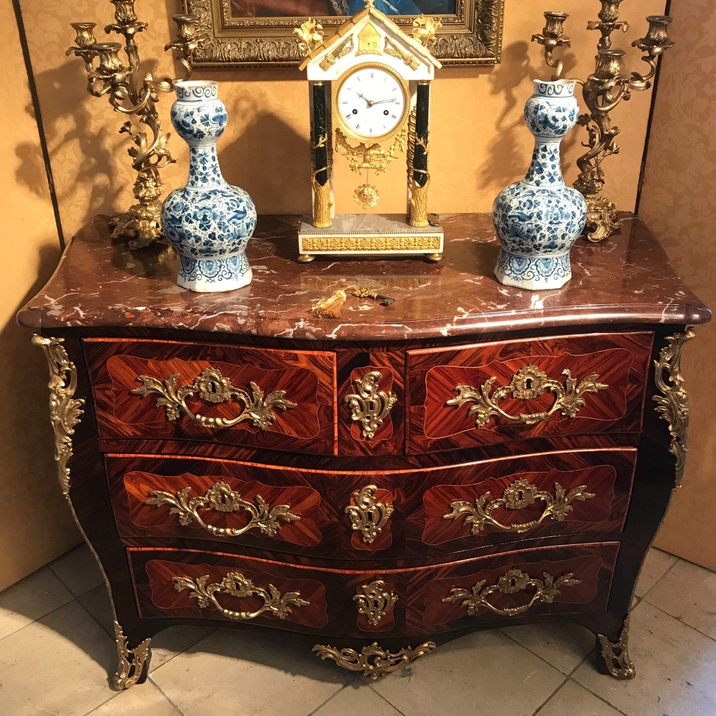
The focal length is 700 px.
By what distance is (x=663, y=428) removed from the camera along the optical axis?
5.03ft

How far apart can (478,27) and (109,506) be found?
4.90ft

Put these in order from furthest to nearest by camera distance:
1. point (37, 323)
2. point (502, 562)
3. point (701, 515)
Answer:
point (701, 515)
point (502, 562)
point (37, 323)

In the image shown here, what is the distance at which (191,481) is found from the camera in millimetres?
1606

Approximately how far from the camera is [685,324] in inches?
55.6

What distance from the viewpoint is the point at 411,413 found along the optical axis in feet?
4.77

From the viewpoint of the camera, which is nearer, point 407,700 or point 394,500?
point 394,500

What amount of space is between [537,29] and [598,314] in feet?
2.84

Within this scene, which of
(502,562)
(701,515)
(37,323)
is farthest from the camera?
(701,515)

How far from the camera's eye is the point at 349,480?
1532 mm

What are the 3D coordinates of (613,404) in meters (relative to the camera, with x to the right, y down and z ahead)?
(0.56, 0.10, 1.52)

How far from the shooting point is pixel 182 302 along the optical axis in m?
1.46

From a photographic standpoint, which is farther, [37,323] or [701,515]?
[701,515]

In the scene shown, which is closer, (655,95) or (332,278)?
(332,278)

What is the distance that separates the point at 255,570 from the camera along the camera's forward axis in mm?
1704

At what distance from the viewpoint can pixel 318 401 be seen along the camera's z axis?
1.44 meters

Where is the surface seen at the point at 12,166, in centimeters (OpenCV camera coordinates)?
(-94, -52, 189)

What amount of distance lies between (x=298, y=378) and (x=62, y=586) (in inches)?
52.1

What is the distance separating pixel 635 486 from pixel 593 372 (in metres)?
0.34

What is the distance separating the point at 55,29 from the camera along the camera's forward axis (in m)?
1.82

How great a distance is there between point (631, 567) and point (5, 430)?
1779mm

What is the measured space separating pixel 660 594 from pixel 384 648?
37.1 inches

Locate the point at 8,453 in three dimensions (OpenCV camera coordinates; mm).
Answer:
(-1047, 285, 2092)
